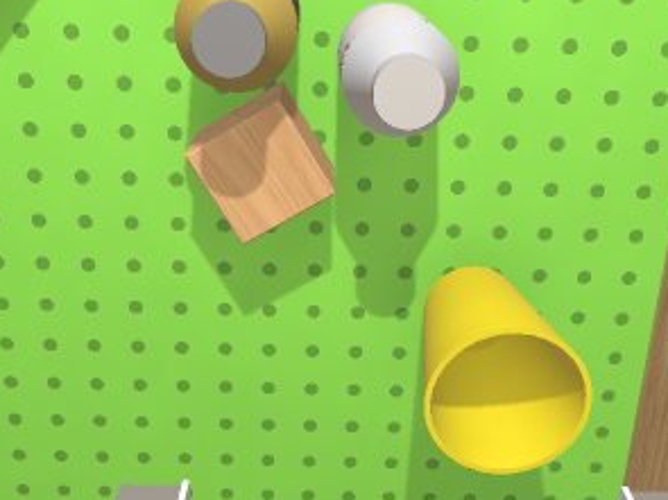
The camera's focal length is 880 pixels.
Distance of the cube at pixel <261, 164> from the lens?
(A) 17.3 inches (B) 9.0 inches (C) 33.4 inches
(A)
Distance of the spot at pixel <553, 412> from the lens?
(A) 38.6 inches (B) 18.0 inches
(B)
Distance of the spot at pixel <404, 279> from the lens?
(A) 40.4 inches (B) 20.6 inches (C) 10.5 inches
(B)
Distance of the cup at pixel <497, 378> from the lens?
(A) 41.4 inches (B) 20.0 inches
(B)
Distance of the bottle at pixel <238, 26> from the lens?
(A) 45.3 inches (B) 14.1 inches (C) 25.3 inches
(B)
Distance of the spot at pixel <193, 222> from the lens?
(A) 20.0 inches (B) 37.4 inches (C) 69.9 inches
(A)
